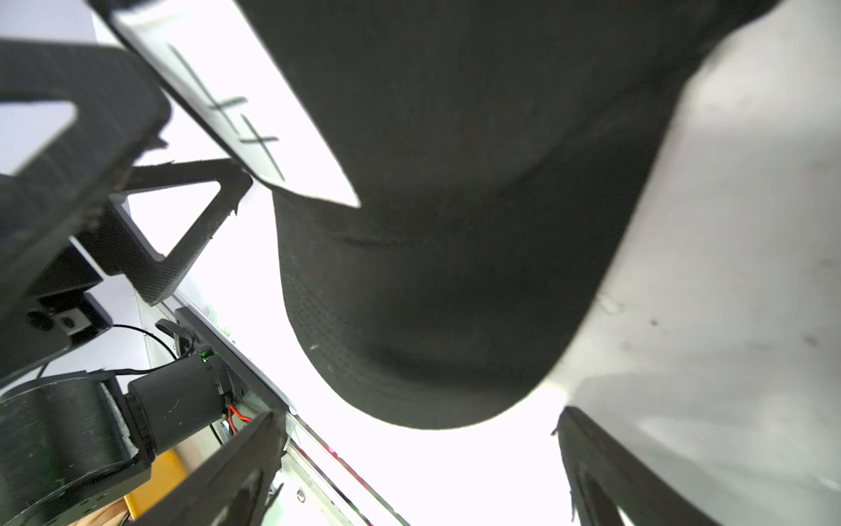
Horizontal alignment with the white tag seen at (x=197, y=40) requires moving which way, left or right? Left.
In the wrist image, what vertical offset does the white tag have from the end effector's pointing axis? Up: 9.8 centimeters.
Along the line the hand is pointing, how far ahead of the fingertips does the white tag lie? About 1.1 centimeters.
